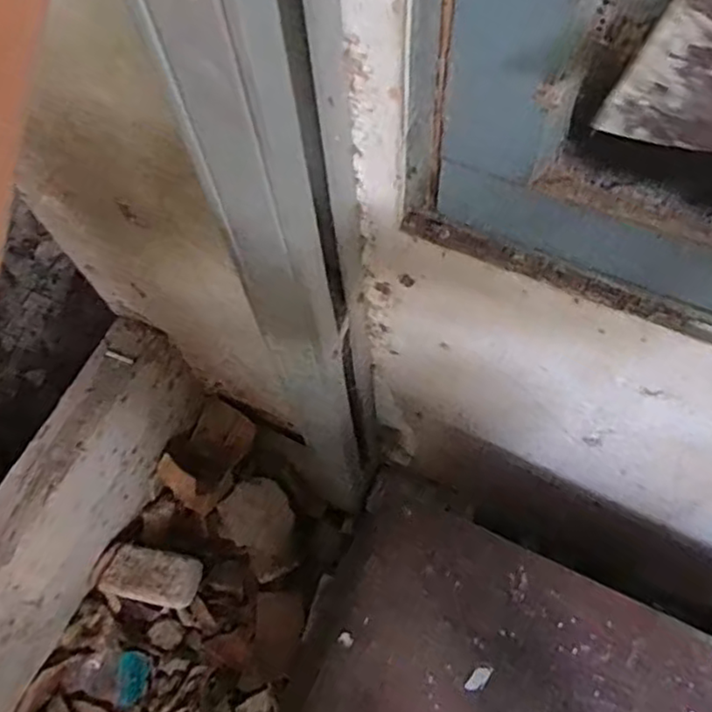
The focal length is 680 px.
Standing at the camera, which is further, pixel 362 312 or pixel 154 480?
pixel 154 480

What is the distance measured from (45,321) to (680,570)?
1812 millimetres

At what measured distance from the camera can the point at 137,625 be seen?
56.74 inches

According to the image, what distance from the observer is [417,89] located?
0.507 m

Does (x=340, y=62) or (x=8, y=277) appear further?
(x=8, y=277)

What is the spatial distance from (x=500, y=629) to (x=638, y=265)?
49.1 cm

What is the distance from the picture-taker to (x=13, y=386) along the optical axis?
1992 mm

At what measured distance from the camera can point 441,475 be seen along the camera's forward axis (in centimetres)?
139.6

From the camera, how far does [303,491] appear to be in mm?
1531

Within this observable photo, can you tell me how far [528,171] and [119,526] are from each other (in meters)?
1.267

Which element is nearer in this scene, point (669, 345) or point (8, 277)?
point (669, 345)

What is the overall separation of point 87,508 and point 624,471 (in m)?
0.990

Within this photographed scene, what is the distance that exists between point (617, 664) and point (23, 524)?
0.977 meters

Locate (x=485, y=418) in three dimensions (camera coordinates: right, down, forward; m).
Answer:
(0.190, 0.091, 0.998)

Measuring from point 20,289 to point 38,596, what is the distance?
114.9 cm

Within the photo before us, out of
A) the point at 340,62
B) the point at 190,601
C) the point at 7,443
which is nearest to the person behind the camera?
the point at 340,62

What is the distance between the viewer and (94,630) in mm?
1453

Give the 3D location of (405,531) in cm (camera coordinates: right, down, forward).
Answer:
(6.3, 22.3, 86.8)

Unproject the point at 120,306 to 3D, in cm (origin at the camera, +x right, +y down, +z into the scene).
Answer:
(-43.7, -9.2, 126.7)

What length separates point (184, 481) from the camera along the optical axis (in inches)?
60.19

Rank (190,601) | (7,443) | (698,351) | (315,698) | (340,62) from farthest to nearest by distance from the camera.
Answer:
1. (7,443)
2. (190,601)
3. (315,698)
4. (698,351)
5. (340,62)

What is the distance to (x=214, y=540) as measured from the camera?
4.910ft

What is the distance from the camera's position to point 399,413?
1171 mm
